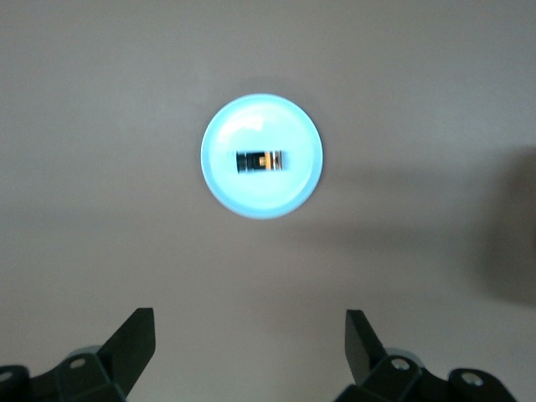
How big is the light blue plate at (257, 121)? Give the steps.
Actual size: about 18.8 cm
Edges: (261, 94), (261, 218)
Size in pixels = 218 - 94 = 124 px
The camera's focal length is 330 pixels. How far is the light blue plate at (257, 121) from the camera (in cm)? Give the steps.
Distance from the camera = focal length * actual size / size in pixels = 330 * 18.8 / 124 = 50.0 cm
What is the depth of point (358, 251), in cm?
53.2
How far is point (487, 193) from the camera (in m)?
0.505
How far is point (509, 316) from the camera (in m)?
0.541
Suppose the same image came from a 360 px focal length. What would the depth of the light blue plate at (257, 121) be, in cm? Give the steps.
Distance from the camera = focal length * actual size / size in pixels = 360 * 18.8 / 124 = 54.6 cm
